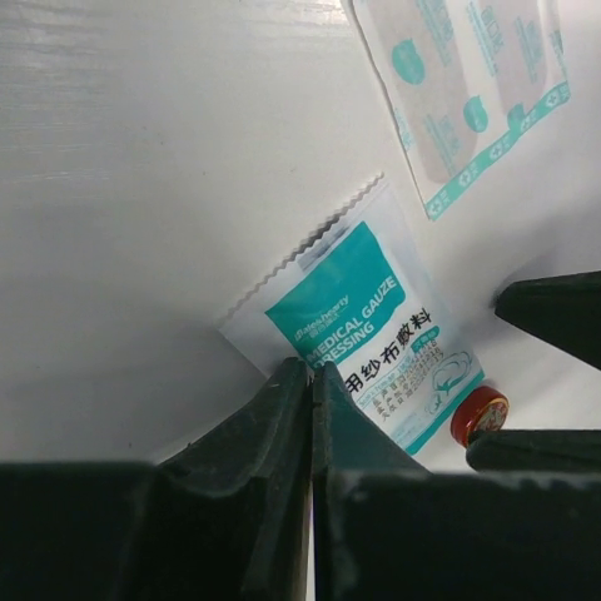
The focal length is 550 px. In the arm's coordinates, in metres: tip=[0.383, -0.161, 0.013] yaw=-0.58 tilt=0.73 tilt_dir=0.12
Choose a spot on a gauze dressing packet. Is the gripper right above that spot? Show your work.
Gauze dressing packet: at (465, 53)
Spot straight below the gripper: (304, 359)
Gap right in the image ≈ 0.051 m
Gap up in the image ≈ 0.078 m
Image right, in the arm's axes = (cos(yaw), sin(yaw)) = (cos(-0.58), sin(-0.58)) = (0.836, -0.548)
Image up, in the arm's axes = (-sin(yaw), cos(yaw)) = (0.548, 0.836)
Move = gap right * image right + gap up * image up = 0.051 * (0.836, -0.548) + 0.078 * (0.548, 0.836) = (0.085, 0.037) m
Goal = tip + move = (0.383, -0.161) + (0.085, 0.037) = (0.468, -0.124) m
Distance to move = sqrt(0.085^2 + 0.037^2) = 0.093 m
Lined up (within 0.02 m)? 0.093 >= 0.02, so no
